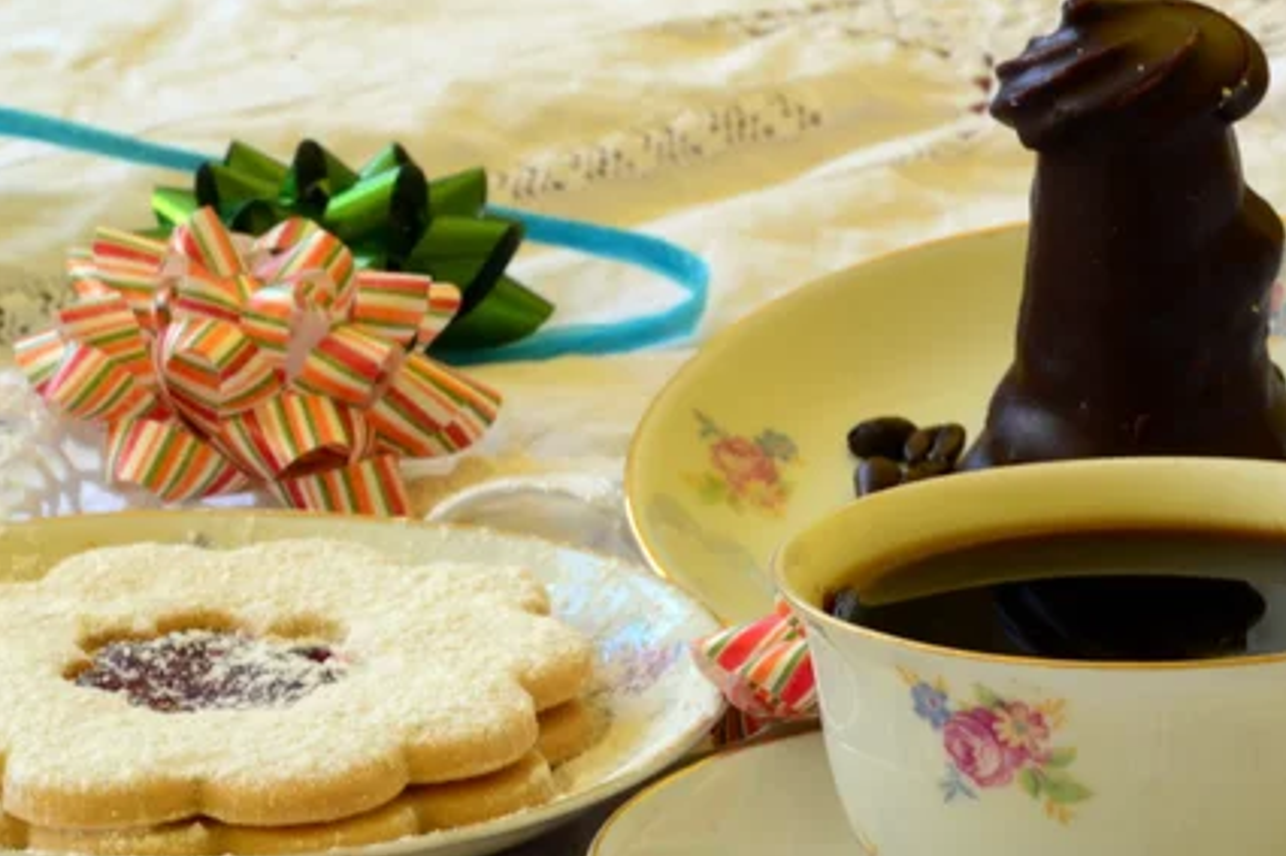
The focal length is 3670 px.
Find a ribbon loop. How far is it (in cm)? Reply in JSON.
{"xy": [258, 361], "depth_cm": 64.6}
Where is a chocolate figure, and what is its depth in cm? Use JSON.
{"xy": [1139, 243], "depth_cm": 54.9}
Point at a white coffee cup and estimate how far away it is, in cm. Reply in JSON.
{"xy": [1175, 751], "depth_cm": 41.8}
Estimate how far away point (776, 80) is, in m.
0.94
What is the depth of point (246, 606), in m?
0.55
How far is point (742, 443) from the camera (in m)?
0.64
